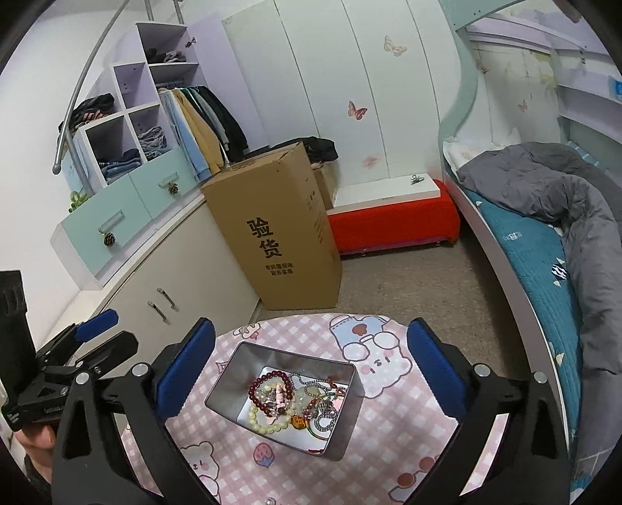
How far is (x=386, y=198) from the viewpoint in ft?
4.272

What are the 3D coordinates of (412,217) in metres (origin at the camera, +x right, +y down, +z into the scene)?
(0.578, -0.201, 1.269)

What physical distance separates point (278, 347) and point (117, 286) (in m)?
0.660

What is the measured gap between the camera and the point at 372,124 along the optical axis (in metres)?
1.323

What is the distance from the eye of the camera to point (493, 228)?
77.6 centimetres

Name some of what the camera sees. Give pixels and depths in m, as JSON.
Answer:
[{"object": "tall brown cardboard box", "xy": [280, 229], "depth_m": 1.068}]

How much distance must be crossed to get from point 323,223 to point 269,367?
992 mm

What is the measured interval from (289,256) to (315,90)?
1.044 metres

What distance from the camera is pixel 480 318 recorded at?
906 mm

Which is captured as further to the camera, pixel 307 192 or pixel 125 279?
pixel 307 192

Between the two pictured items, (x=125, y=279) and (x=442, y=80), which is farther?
(x=442, y=80)

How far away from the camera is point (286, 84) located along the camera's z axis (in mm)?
1246

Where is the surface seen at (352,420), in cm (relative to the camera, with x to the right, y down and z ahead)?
(4.2, 16.8, 19.6)

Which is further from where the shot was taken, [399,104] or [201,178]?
[399,104]

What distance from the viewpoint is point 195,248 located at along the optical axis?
3.240 ft

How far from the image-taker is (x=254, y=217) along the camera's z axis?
1.050 metres

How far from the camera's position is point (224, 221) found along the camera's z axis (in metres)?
1.094

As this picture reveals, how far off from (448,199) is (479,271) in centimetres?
45.0
